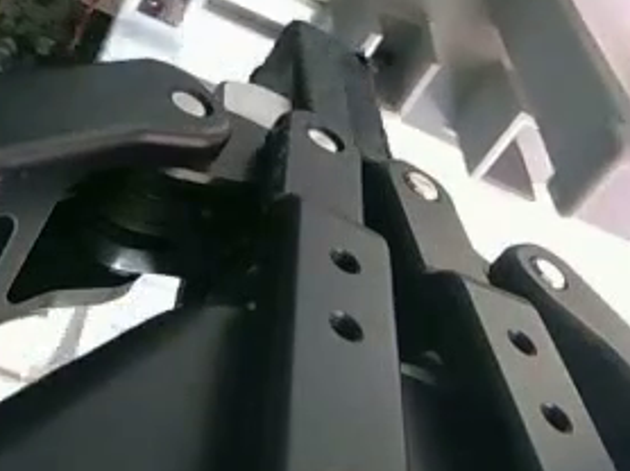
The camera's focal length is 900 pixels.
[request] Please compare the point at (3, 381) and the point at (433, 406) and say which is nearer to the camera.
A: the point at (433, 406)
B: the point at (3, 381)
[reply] A
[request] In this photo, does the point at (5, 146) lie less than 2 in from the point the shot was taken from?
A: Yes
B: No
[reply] B
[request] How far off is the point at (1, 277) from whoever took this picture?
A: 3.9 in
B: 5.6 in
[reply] A
